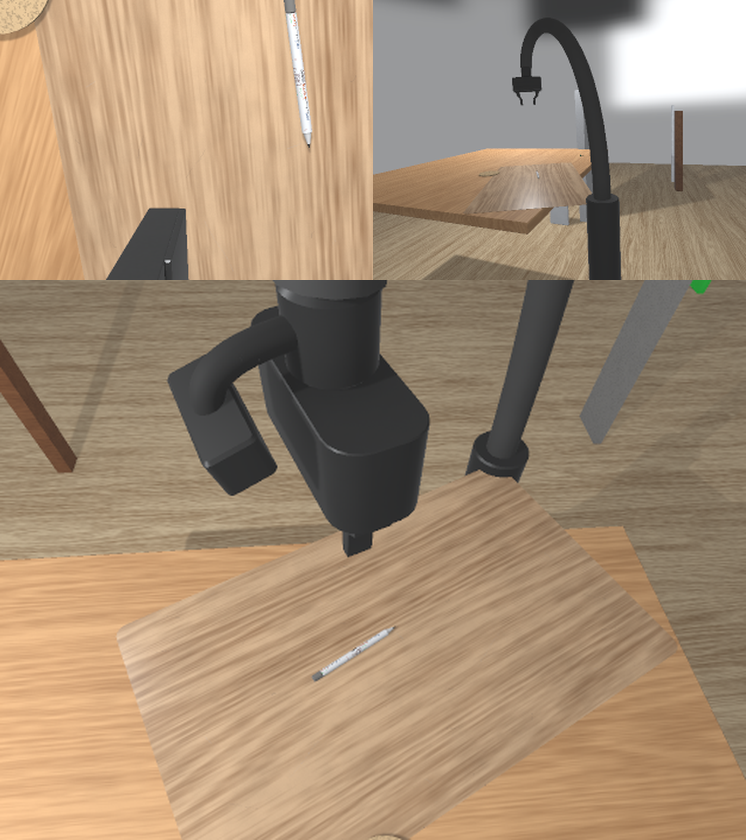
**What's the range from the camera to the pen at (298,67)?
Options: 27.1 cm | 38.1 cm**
38.1 cm

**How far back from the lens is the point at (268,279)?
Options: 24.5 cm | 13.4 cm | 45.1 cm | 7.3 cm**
45.1 cm

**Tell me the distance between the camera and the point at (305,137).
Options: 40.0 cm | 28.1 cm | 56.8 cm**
40.0 cm

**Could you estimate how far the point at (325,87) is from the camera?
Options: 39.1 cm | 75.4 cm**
39.1 cm

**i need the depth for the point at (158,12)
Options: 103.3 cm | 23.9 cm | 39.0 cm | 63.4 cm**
39.0 cm

